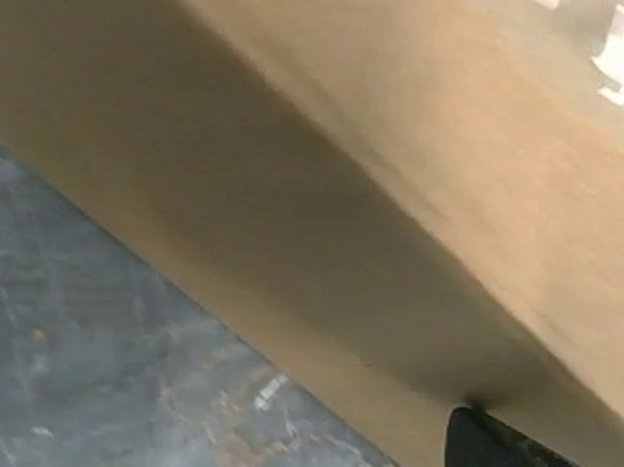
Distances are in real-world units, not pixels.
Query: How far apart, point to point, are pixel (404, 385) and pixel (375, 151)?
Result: roughly 67 mm
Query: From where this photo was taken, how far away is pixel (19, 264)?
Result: roughly 194 mm
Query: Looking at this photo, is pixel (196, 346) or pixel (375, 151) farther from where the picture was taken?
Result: pixel (196, 346)
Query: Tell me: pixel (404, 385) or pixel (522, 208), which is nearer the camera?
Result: pixel (522, 208)
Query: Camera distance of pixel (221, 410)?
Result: roughly 216 mm
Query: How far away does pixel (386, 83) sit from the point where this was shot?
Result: roughly 110 mm
